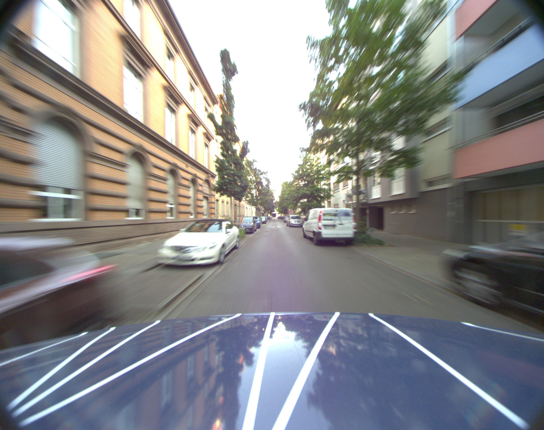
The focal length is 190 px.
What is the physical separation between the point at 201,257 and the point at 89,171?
5477 millimetres

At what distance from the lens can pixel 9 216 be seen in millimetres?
4756

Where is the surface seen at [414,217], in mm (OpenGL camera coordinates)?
(8411, -27, -11330)

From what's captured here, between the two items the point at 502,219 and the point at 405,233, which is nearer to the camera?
the point at 502,219

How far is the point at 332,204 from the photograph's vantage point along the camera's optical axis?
89.7 ft

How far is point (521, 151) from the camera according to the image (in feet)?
18.0

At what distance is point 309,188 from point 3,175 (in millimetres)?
23019

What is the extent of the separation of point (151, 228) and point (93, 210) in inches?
131

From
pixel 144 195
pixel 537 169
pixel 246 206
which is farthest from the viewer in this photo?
pixel 246 206

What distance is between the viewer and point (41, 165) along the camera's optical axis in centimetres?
567

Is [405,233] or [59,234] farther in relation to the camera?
[405,233]

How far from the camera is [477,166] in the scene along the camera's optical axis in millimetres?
6662

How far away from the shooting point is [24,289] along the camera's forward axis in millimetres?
1477

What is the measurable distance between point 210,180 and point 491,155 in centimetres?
1884

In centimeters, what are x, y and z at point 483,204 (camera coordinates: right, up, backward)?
(886, 53, -805)

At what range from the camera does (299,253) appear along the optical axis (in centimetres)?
830

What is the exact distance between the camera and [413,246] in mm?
9176

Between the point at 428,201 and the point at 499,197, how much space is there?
300 cm

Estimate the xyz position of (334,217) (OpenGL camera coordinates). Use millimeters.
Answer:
(2893, -28, -8940)

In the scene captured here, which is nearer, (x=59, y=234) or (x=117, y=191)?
(x=59, y=234)

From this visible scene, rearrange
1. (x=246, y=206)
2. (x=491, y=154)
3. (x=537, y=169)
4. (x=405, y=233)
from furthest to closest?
(x=246, y=206) > (x=405, y=233) > (x=491, y=154) > (x=537, y=169)

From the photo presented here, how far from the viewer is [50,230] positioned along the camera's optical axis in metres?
5.54

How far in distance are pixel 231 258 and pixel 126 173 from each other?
652 centimetres
